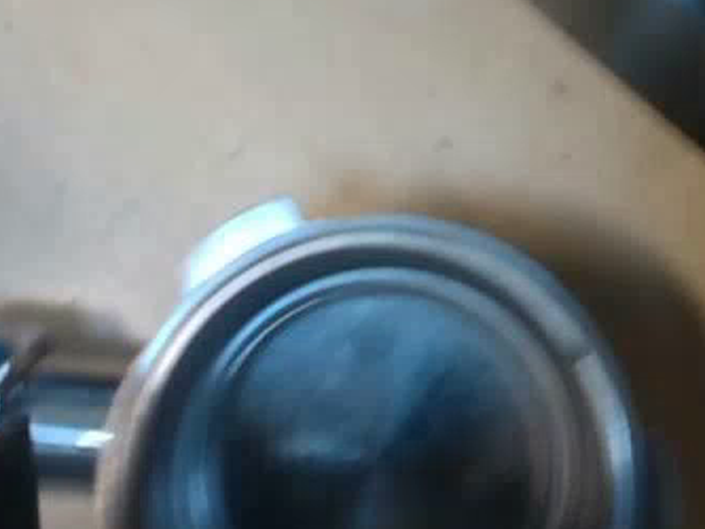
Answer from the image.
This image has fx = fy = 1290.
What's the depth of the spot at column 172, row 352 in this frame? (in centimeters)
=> 15.0 cm
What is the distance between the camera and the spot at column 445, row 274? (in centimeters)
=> 15.5 cm
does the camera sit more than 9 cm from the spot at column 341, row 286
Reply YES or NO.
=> YES
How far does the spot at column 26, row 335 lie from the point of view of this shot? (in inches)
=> 7.2 in
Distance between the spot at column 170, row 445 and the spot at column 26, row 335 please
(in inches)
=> 1.6 in
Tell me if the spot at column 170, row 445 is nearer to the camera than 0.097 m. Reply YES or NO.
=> NO
